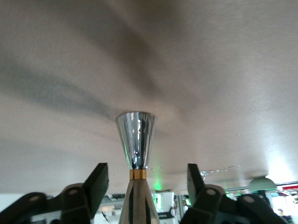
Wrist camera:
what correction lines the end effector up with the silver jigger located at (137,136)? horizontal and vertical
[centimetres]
left: 0.9, up: 3.5

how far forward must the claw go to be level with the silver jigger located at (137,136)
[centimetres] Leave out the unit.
0.7

